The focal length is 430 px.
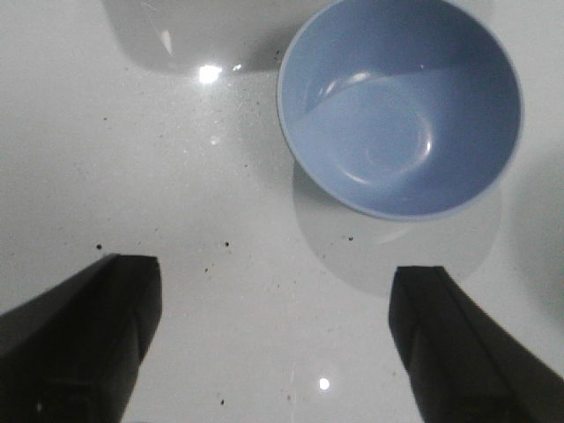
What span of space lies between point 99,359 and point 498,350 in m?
0.070

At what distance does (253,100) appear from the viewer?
296mm

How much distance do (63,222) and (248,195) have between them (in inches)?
4.58

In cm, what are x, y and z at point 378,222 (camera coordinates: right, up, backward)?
(6.2, -2.0, -27.8)

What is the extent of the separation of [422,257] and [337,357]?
81 mm

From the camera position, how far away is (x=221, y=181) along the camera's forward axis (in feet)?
0.922

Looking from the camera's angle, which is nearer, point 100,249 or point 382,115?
point 100,249

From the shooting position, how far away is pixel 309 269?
269 mm

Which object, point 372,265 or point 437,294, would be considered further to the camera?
point 372,265

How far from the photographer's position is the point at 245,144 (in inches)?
11.32

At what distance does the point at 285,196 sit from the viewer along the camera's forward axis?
0.280 m

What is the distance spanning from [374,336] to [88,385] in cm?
21.7

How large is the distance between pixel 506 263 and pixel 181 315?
204 mm

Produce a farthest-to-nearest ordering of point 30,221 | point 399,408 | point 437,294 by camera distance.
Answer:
point 30,221 → point 399,408 → point 437,294

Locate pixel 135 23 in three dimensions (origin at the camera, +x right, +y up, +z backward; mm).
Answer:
(-104, 119, -308)

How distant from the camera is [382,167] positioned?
0.287 meters

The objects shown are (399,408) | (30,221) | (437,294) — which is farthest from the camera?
(30,221)

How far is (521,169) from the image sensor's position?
0.289 metres

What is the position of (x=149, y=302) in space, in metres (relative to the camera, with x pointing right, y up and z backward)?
(-0.030, -0.025, -0.098)

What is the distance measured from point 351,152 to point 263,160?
0.059 meters

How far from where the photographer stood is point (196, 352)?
0.838 ft

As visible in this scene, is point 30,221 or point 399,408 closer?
point 399,408

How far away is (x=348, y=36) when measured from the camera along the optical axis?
27.1 centimetres
